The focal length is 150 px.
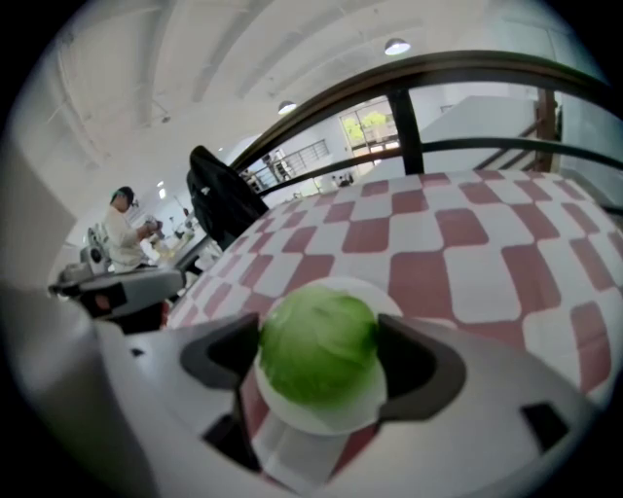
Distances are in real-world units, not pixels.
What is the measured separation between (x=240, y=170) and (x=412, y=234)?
832 millimetres

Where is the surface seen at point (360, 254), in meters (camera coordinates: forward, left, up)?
(0.194, -0.062, -0.013)

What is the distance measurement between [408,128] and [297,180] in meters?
0.46

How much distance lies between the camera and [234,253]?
1.324ft

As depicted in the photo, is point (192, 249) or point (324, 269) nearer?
point (324, 269)

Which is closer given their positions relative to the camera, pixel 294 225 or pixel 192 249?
pixel 294 225

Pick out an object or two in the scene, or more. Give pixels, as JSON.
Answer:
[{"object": "cabbage", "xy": [318, 349]}, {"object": "dish", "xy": [320, 420]}]

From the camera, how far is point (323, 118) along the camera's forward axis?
0.36m

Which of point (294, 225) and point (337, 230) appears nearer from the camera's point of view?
point (337, 230)

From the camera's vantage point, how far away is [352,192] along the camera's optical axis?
1.178 feet

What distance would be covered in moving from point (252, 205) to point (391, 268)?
0.62 m

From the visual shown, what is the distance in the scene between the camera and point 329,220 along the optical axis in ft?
0.99

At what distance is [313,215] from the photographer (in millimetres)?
353

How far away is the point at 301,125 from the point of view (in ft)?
1.32

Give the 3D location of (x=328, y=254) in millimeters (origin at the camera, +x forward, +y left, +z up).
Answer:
(223, -20, -15)

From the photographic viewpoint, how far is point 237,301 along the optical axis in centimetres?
23.1

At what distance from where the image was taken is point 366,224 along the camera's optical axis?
0.779 ft

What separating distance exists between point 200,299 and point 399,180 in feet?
1.86
